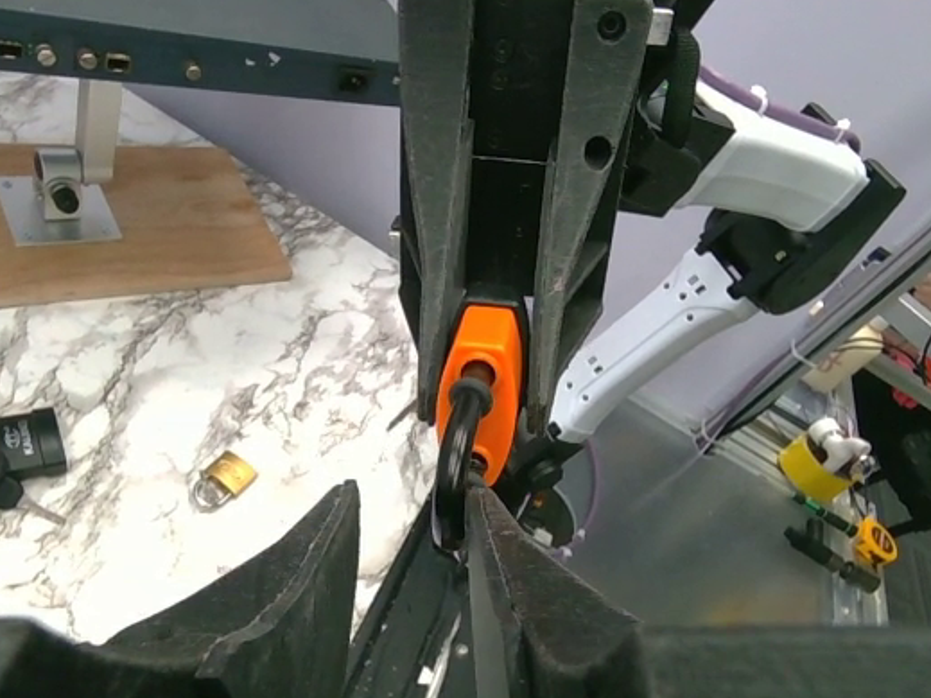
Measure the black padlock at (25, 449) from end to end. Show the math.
Actual size ~ 5.4 cm
Endpoints: (18, 414), (31, 478)
Size in the image = sqrt((31 - 18)**2 + (478 - 414)**2) = 65 px
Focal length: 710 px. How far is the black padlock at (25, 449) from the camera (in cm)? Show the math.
Depth = focal length * actual size / size in the image = 710 * 5.4 / 65 = 59.0 cm
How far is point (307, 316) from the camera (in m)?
0.80
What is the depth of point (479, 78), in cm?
21.4
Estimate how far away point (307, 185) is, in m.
0.94
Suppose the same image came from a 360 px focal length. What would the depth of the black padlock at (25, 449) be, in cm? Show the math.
Depth = focal length * actual size / size in the image = 360 * 5.4 / 65 = 29.9 cm
